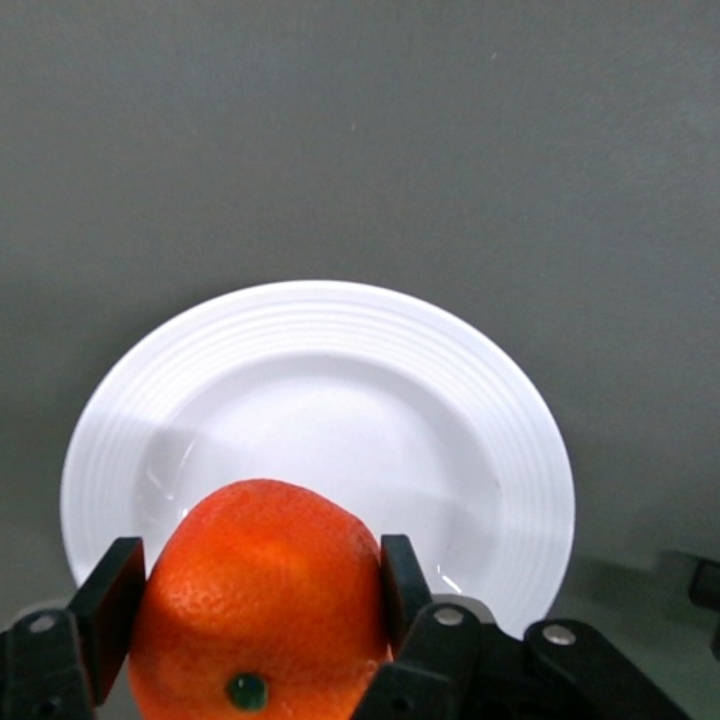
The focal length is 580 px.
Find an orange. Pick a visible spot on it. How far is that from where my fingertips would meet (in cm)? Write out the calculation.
Where the fingertips would meet: pixel (263, 586), depth ~ 16.4 cm
Orange: pixel (260, 593), depth ~ 12.6 cm
Ahead = object depth - fingertip depth = 12.6 - 16.4 = -3.8 cm
Right of the fingertips ~ 0.2 cm
Down from the fingertips ~ -1.3 cm
Total distance = sqrt(ahead**2 + right**2 + down**2) = sqrt((-3.8)**2 + 0.2**2 + (-1.3)**2) = 4.0 cm
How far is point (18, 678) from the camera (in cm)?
9.2
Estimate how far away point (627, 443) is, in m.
0.266
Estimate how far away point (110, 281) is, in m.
0.255
